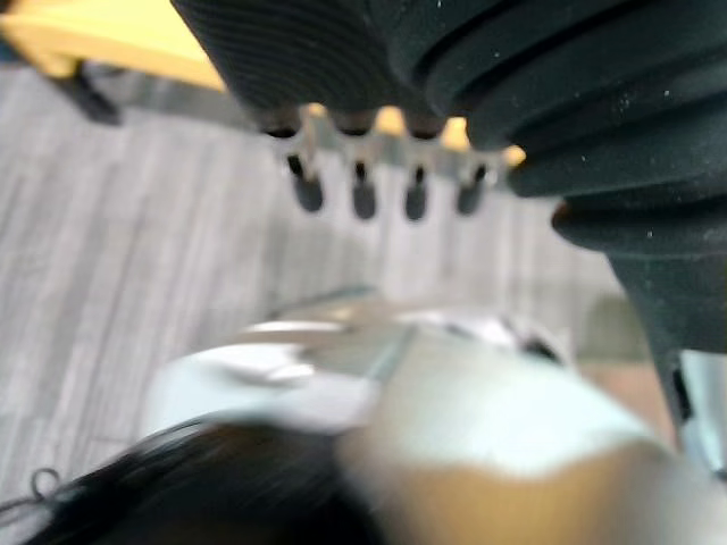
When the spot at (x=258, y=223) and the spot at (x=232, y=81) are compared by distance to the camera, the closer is the spot at (x=232, y=81).
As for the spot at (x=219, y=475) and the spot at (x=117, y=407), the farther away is the spot at (x=117, y=407).
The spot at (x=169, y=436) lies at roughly 7.1 inches from the camera.
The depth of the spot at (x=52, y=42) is 16.4 inches.
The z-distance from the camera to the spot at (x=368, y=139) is 5.0 inches.
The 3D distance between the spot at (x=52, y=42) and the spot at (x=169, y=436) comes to 20.8 inches.
